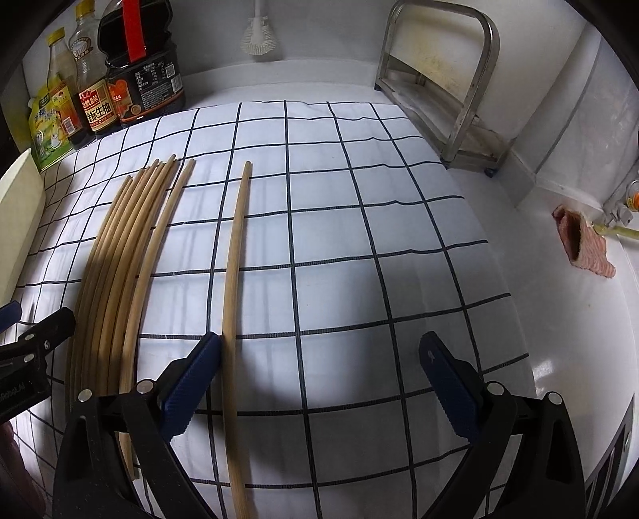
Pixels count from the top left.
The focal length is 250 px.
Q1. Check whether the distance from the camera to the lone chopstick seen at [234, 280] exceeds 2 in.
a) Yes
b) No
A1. a

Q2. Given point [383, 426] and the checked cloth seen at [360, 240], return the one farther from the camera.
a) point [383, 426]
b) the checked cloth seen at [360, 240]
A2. b

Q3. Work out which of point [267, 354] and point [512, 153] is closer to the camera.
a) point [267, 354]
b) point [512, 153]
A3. a

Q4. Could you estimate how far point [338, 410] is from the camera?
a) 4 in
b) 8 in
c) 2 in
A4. a

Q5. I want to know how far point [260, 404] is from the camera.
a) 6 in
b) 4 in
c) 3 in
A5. b

